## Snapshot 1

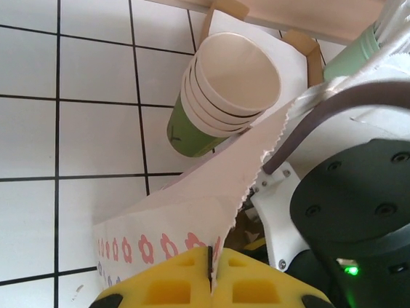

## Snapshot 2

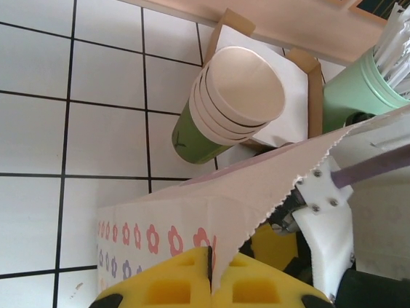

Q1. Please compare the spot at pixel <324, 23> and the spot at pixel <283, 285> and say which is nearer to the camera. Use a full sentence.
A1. From the camera's viewpoint, the closer of the spot at pixel <324, 23> and the spot at pixel <283, 285> is the spot at pixel <283, 285>.

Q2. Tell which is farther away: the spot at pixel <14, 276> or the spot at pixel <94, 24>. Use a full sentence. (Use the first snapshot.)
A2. Ranking the spot at pixel <14, 276> and the spot at pixel <94, 24> by depth, the farther comes out as the spot at pixel <94, 24>.

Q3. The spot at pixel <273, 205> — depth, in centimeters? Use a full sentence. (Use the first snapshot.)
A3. The spot at pixel <273, 205> has a depth from the camera of 18.8 centimeters.

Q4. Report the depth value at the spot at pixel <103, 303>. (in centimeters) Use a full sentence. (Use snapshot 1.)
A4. From the lens, the spot at pixel <103, 303> is about 6.1 centimeters away.

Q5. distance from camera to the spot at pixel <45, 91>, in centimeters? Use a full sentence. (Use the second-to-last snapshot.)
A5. Judging by eye, the spot at pixel <45, 91> is 34.8 centimeters from the camera.

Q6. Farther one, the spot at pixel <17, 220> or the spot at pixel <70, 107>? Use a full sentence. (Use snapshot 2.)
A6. Between the spot at pixel <17, 220> and the spot at pixel <70, 107>, the object deeper in the scene is the spot at pixel <70, 107>.

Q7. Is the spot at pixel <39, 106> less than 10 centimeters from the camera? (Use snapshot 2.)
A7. No

